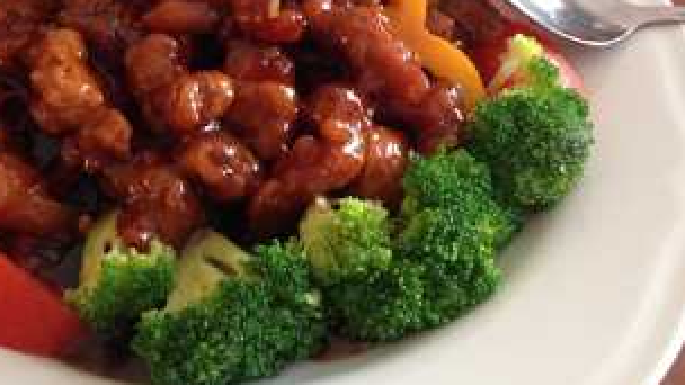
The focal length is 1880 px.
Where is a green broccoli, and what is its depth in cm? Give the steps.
Pixel: (408, 251)
Opposite edges: (325, 298), (499, 203)
Span in pixels = √((499 − 325)² + (298 − 203)²) = 198 px
Actual span ≈ 5.1 cm
Depth = focal length × actual span / span in pixels = 1880 × 5.1 / 198 = 48.4 cm
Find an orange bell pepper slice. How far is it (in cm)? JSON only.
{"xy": [417, 30], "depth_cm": 53.0}
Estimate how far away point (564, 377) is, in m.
0.458
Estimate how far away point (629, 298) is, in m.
0.474
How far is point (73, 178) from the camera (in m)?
0.523
